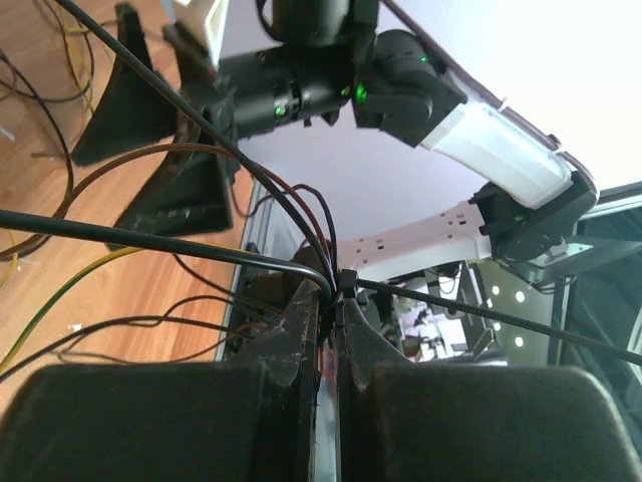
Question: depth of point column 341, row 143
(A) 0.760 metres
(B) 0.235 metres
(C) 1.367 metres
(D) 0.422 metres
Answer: A

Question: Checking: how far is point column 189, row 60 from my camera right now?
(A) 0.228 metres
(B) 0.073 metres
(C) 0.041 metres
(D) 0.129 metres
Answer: A

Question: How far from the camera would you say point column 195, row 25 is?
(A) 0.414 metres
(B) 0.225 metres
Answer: B

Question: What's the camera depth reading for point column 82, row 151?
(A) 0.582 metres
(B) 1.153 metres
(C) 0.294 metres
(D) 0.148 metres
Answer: C

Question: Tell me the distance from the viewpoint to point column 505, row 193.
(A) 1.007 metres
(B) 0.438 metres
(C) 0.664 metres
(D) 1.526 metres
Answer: B

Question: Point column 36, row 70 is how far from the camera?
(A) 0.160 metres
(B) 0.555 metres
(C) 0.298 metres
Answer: C

